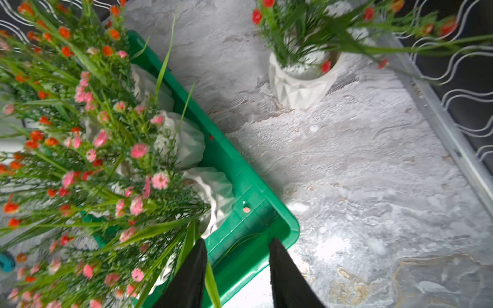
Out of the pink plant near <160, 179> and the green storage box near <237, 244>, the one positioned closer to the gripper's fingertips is the pink plant.
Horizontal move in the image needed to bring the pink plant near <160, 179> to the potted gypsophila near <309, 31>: right.
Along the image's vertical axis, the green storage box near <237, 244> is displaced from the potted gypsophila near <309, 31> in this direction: down.
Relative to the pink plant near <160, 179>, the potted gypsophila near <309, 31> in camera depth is farther.
